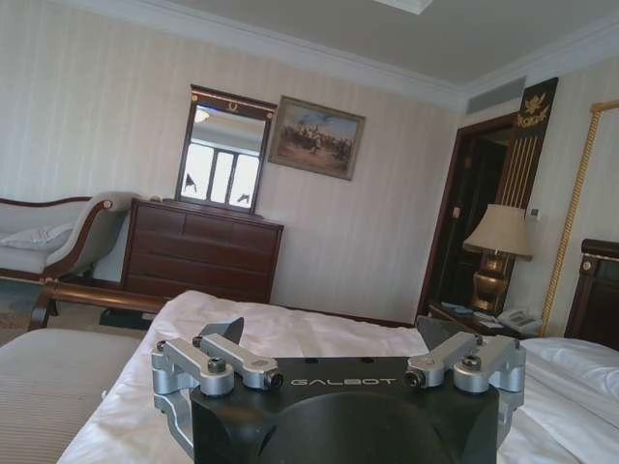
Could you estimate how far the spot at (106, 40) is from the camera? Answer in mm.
I'd estimate 3115 millimetres.
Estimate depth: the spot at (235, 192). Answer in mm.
I'd say 3424 millimetres.
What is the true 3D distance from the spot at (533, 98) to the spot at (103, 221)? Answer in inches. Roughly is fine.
The distance is about 129 inches.
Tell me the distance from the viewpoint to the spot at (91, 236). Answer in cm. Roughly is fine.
265 centimetres from the camera.
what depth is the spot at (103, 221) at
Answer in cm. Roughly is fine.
The depth is 278 centimetres.
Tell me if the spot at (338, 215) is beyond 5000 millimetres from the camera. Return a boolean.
False
